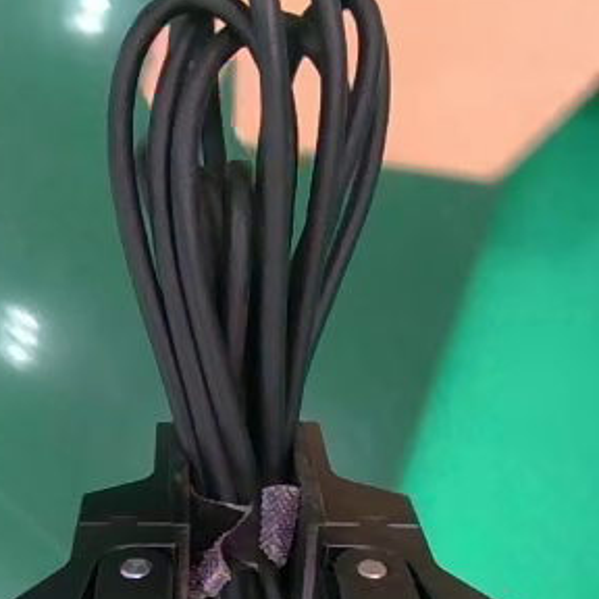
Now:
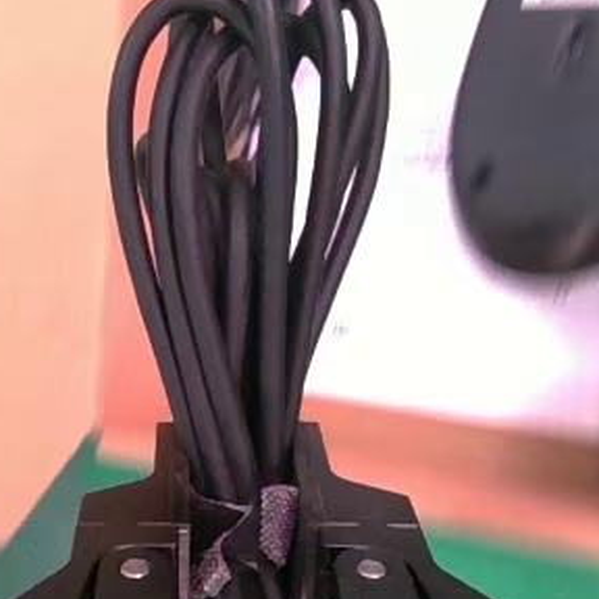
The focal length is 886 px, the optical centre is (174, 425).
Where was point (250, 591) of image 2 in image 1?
moved
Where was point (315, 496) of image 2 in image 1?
on the gripper
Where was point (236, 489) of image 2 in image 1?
moved
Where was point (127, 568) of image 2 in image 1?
on the gripper
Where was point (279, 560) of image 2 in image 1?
moved
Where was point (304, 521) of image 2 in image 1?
on the gripper
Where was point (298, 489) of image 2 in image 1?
on the gripper
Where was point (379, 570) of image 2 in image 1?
on the gripper
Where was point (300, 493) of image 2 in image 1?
on the gripper
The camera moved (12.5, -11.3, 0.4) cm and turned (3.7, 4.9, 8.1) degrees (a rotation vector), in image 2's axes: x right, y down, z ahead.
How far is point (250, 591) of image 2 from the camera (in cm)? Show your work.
In image 1: it moved, so can't triangulate
Estimated depth ≈ 14.6 cm
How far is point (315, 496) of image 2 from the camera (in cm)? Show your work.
In image 1: it moves with the camera, so can't triangulate
Estimated depth ≈ 14.2 cm
